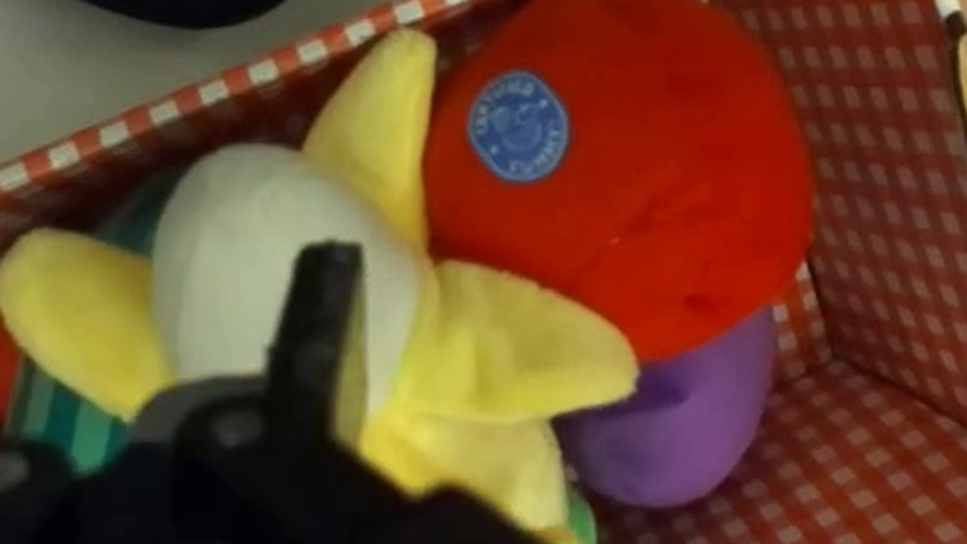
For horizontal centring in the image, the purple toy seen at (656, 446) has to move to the left.
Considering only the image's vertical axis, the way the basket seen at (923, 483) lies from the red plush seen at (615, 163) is down.
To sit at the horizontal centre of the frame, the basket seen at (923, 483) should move left.
